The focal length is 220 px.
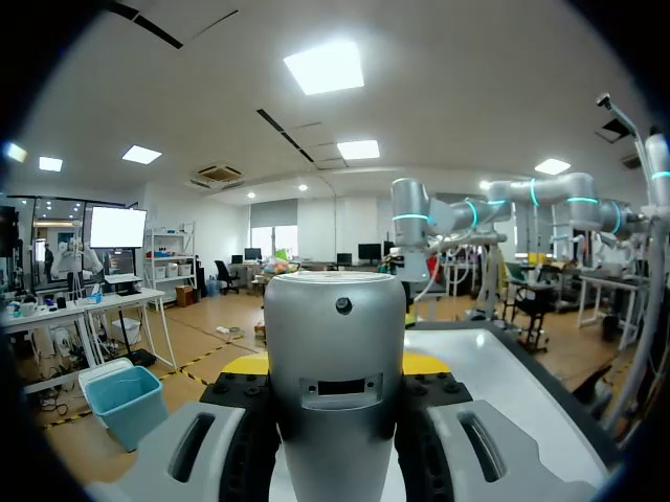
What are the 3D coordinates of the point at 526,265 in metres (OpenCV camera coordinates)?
(3.617, 0.124, 3.193)

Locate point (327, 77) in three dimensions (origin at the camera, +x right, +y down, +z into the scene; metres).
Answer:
(-0.114, -1.586, 1.460)

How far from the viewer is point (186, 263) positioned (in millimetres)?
4060

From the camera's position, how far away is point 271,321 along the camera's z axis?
0.241 feet

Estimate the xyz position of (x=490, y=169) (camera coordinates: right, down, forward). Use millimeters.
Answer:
(2946, -1745, 3360)

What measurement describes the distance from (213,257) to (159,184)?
88.02 inches

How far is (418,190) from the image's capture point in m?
0.552

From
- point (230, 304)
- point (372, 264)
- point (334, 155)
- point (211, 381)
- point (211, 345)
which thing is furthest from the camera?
point (372, 264)

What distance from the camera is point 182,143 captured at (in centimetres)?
216.2

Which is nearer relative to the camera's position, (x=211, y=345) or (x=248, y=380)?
(x=248, y=380)

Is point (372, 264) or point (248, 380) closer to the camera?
point (248, 380)

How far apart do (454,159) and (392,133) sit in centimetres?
140.7

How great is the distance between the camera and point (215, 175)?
3.557 metres

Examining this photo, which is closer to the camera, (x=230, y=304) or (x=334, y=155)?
(x=334, y=155)

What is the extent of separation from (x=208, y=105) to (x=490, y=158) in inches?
162.74

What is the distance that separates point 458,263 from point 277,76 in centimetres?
428.3

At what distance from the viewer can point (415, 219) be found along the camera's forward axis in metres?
0.547

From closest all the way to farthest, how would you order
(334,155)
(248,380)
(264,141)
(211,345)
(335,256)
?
(248,380) < (211,345) < (264,141) < (334,155) < (335,256)

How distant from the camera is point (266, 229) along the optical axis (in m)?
5.416

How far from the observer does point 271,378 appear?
7.5 cm

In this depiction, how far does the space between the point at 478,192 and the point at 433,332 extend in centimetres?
514.7

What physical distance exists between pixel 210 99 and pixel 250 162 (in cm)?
185.5

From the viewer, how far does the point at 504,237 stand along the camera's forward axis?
169.4 cm
